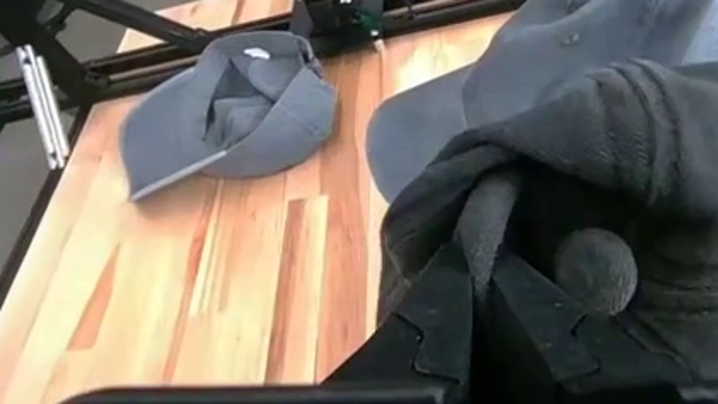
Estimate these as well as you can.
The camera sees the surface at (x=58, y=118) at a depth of 74.6 cm.
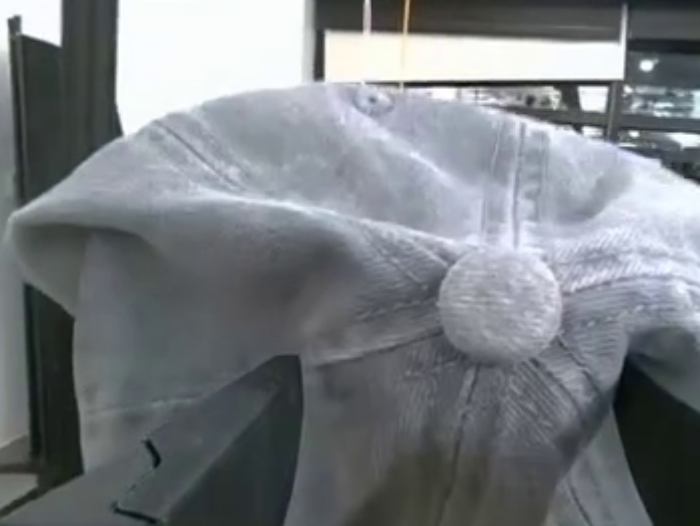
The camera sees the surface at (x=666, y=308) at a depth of 9.5 cm.
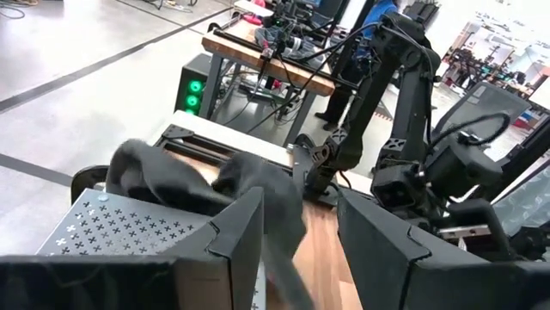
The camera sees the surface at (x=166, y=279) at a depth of 3.4 cm.
